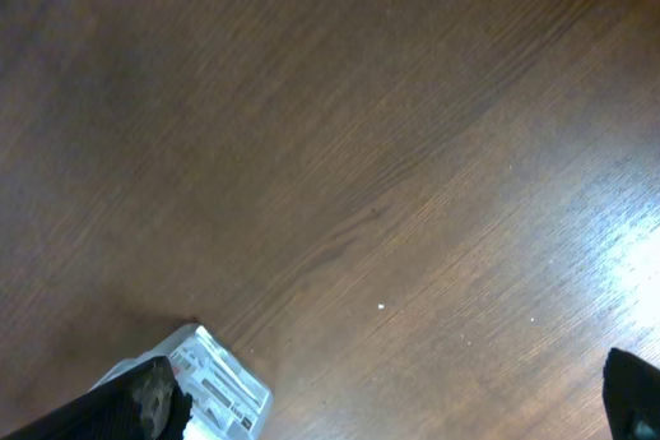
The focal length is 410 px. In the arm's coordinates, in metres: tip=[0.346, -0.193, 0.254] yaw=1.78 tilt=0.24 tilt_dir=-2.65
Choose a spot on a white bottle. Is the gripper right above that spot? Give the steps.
White bottle: at (231, 396)
Going straight down, the gripper lands at: (395, 209)
Gap right in the picture ~ -0.140 m
Gap up in the picture ~ -0.162 m
Picture right, in the arm's axes = (cos(yaw), sin(yaw)) = (cos(1.78), sin(1.78)) = (-0.208, 0.978)
Picture up, in the arm's axes = (-sin(yaw), cos(yaw)) = (-0.978, -0.208)
Move = gap right * picture right + gap up * picture up = -0.140 * (-0.208, 0.978) + (-0.162) * (-0.978, -0.208) = (0.188, -0.103) m
Goal = tip + move = (0.346, -0.193) + (0.188, -0.103) = (0.534, -0.296) m
Distance to move = sqrt(0.188**2 + (-0.103)**2) = 0.214 m
Lined up (within 0.02 m)? 0.214 >= 0.02, so no
